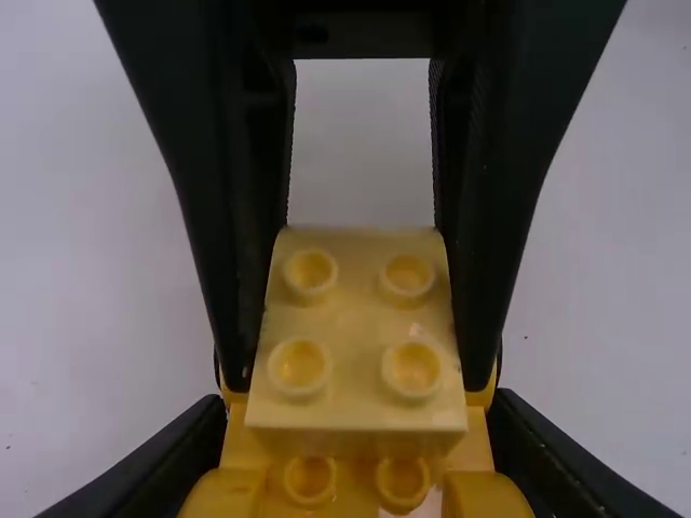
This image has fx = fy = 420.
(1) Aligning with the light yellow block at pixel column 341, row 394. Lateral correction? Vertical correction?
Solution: left by 0.3 cm, up by 2.5 cm
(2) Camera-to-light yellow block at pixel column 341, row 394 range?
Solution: 6.6 cm
